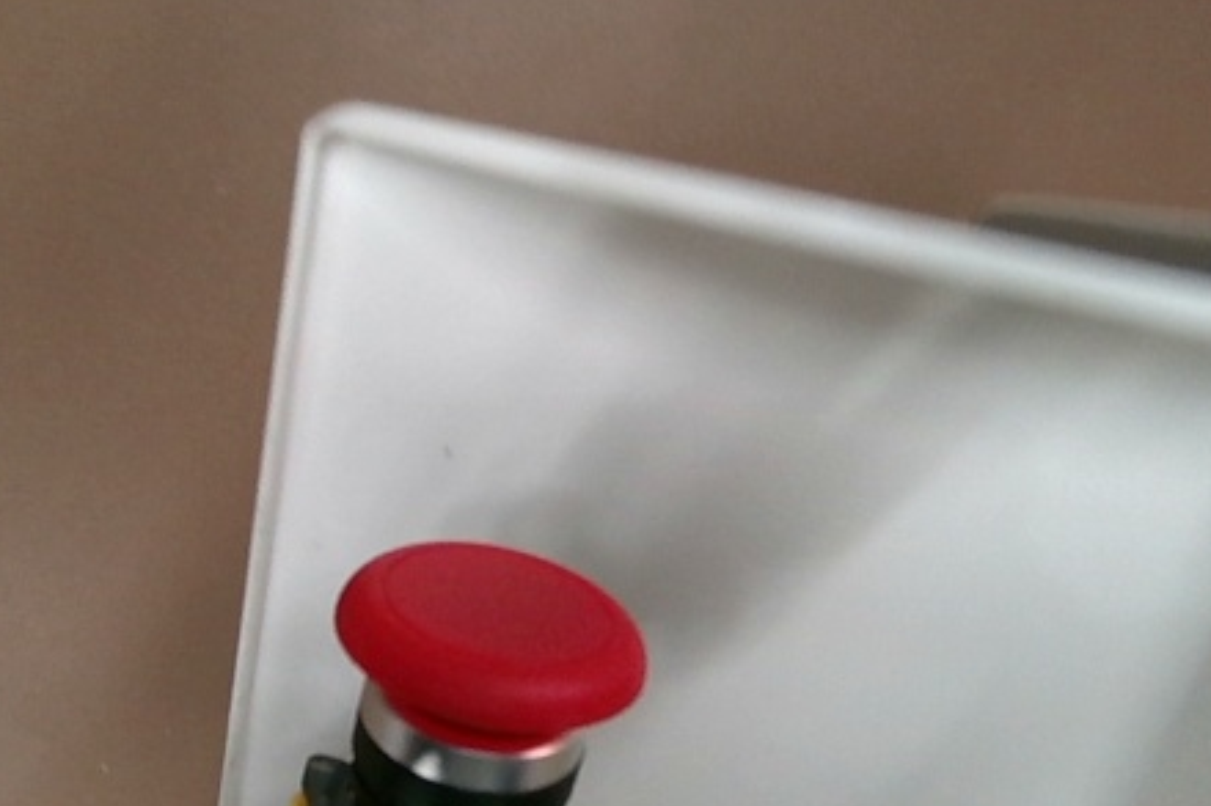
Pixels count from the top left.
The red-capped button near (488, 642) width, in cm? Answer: 3.7 cm
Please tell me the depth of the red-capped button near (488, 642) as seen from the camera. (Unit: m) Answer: 0.125 m
